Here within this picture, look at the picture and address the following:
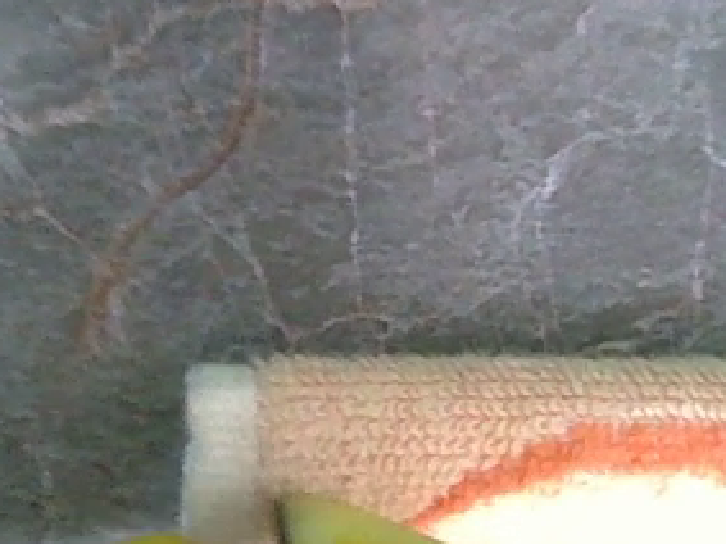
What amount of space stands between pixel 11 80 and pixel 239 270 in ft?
0.094

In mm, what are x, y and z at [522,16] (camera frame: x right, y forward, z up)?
(15, 98, 25)

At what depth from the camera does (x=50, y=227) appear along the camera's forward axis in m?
0.094

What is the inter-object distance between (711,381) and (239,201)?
0.052m

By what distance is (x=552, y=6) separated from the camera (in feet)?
0.322

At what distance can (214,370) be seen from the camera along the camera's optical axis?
10.1 cm

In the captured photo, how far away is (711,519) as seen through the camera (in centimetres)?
10.9

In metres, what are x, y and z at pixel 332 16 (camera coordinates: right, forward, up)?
(-0.003, 0.094, 0.024)

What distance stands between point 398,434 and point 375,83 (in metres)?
0.034

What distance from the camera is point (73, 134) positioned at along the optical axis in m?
0.092

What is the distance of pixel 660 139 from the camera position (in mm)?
104

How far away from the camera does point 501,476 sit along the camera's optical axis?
0.103 m

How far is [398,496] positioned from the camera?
101 millimetres

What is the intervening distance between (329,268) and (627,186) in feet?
0.102

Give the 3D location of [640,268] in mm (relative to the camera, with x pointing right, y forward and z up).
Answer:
(28, 108, 1)

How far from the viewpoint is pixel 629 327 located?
110 millimetres

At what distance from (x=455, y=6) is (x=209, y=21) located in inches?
0.92
